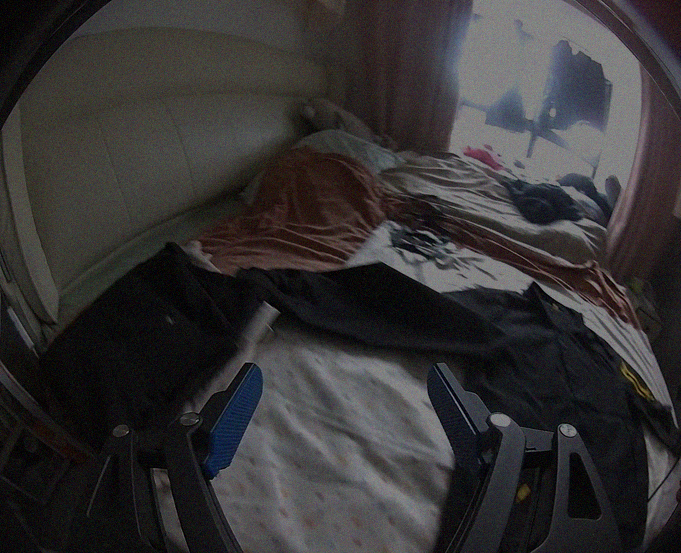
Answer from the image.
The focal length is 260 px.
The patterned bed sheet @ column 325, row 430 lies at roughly 27.4 centimeters from the camera.
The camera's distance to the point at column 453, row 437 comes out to 7.9 centimeters.
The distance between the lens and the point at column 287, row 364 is 34.2 centimeters.
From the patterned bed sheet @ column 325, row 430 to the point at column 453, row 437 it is 22.9 centimeters.
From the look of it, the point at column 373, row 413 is 29.6 centimeters from the camera.
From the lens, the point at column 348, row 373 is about 34.1 centimeters away.
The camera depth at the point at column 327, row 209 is 72.8 centimeters.
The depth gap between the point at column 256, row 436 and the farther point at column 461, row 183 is 83.1 centimeters.
